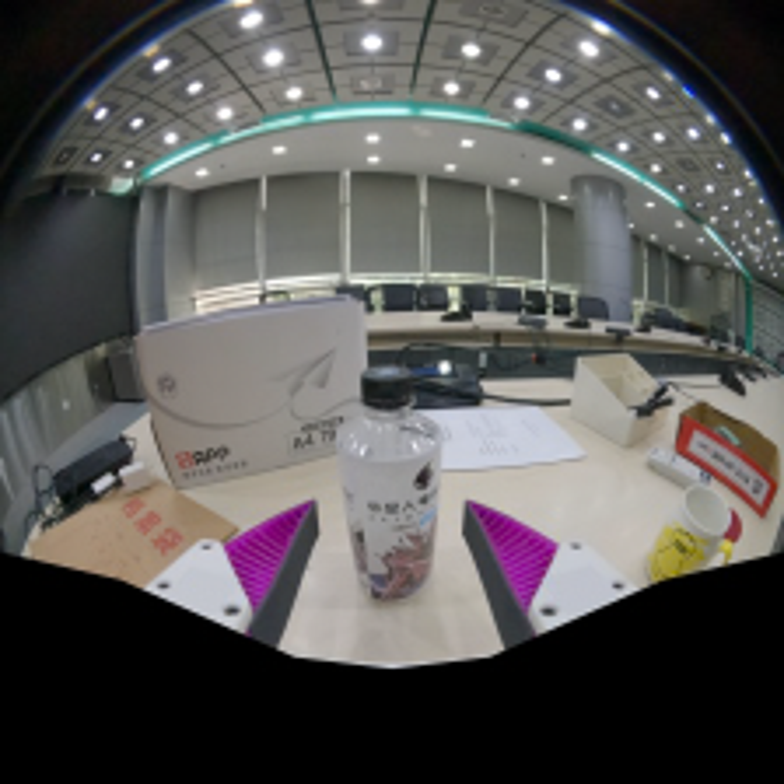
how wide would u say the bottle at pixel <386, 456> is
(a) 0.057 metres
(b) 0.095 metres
(a)
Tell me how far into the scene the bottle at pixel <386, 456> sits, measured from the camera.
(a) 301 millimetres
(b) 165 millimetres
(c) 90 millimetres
(b)
